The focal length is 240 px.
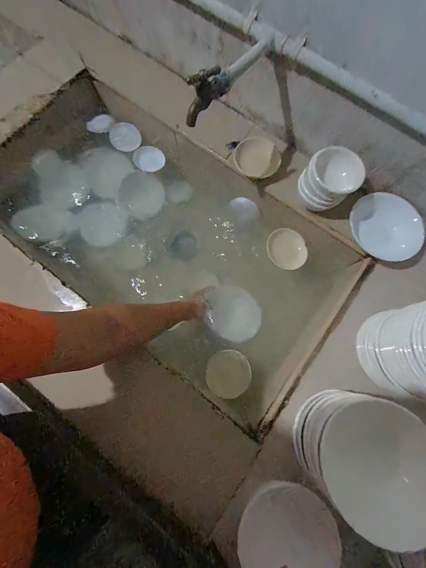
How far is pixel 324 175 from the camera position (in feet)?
1.577

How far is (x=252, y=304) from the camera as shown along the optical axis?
2.129ft

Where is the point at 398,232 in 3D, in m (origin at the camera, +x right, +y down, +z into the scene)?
(0.401, -0.112, 0.512)

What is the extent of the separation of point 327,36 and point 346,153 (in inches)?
7.77

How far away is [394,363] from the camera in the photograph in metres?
0.380

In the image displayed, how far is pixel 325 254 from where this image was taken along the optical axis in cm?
57.6

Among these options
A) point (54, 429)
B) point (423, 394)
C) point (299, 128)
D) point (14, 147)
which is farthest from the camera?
point (14, 147)

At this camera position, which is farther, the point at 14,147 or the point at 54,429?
the point at 14,147

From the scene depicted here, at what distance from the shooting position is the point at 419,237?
0.491 m

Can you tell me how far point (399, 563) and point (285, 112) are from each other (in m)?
0.811

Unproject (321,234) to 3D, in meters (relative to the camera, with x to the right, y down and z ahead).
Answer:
(0.258, -0.119, 0.566)

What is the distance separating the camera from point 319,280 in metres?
0.591

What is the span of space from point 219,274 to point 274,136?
0.370 m

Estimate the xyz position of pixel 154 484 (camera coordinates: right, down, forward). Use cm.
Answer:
(-10.5, 36.3, 43.0)

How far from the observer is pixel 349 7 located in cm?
39.0

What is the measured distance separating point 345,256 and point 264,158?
307mm

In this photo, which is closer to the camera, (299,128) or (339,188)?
(339,188)

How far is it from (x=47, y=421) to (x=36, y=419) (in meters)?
0.018

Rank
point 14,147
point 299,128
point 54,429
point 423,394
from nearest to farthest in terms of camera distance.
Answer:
point 423,394, point 54,429, point 299,128, point 14,147

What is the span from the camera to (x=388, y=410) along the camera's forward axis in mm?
363

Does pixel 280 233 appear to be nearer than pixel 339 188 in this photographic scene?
No

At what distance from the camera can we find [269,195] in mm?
597

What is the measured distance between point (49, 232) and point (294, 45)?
742 mm
